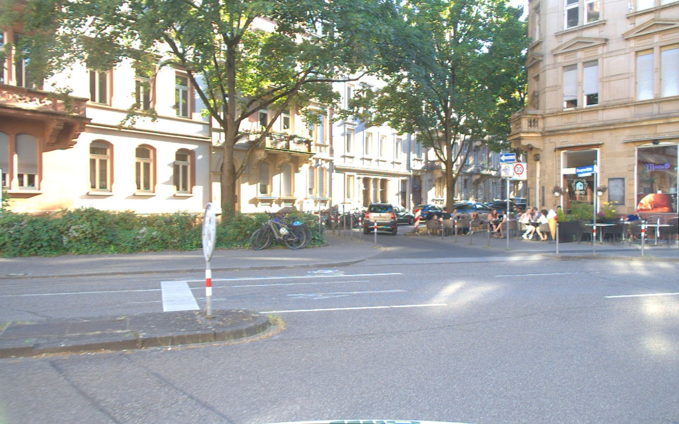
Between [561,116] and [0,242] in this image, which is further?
[561,116]

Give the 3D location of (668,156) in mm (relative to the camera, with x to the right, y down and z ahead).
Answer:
(15781, -2426, 27818)

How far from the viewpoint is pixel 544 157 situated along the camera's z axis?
2828 centimetres

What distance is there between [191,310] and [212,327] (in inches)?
36.9

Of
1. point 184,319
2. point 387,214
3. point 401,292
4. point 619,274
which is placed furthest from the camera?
point 387,214

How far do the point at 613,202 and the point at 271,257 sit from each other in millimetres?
16488

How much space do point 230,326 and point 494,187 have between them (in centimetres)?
6735

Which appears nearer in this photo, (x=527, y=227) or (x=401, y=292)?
(x=401, y=292)

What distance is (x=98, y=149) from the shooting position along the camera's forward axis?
2687 cm

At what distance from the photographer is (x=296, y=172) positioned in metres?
38.1

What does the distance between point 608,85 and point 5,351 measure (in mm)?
25908

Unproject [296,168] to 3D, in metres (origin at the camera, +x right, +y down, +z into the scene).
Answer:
(-3.20, -2.55, 38.06)

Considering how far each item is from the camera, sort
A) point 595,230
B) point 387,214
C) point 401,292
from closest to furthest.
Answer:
point 401,292
point 595,230
point 387,214

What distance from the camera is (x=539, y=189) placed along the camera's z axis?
29731 mm

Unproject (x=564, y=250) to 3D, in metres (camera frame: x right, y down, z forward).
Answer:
(7.63, 1.38, 19.81)

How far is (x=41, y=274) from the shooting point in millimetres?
13393

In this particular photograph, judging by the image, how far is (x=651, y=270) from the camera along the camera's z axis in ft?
46.1

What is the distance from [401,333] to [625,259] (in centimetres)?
1284

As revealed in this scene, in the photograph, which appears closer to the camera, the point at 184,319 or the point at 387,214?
the point at 184,319

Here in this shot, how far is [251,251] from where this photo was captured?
713 inches

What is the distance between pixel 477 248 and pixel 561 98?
34.9 ft

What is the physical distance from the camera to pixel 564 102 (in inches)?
1078

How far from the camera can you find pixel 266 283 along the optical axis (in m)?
11.5
